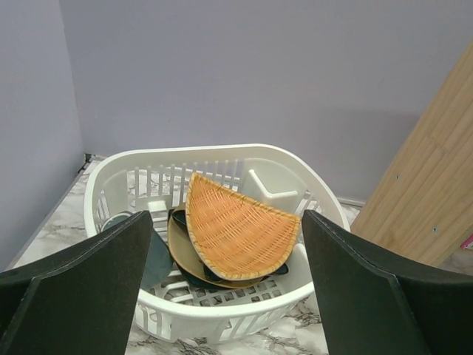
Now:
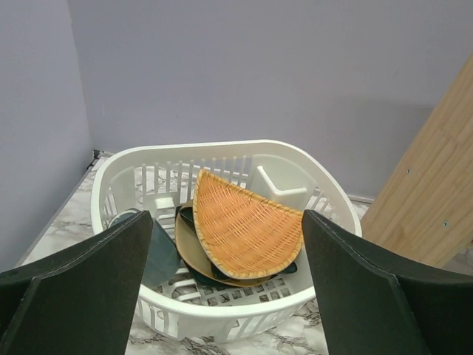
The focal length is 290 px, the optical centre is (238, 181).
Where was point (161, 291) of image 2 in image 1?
[154, 293]
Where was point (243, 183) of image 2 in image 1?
[235, 187]
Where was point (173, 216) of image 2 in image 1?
[165, 219]
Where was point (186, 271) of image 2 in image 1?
[179, 273]
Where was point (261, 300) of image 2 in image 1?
[253, 301]
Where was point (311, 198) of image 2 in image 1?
[301, 201]
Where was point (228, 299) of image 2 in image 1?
[220, 301]
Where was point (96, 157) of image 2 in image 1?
[88, 161]
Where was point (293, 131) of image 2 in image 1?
[283, 135]
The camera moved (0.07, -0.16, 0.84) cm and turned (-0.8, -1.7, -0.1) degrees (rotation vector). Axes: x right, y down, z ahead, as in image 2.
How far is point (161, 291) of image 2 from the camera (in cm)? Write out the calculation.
Match in image 1: (154, 293)
Lens distortion: small
With the camera's turn undone = (154, 293) rotated by (0.8, 1.7, 0.1) degrees = (163, 287)
Parallax in y = 287 − 291 = -4 px, too small to triangulate
Depth ≈ 48.0 cm
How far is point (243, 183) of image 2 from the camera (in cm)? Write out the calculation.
Match in image 1: (235, 187)
Lens distortion: small
With the camera's turn undone = (235, 187) rotated by (0.8, 1.7, 0.1) degrees = (244, 183)
Parallax in x = 244 − 243 = 1 px, too small to triangulate
Depth ≈ 65.0 cm
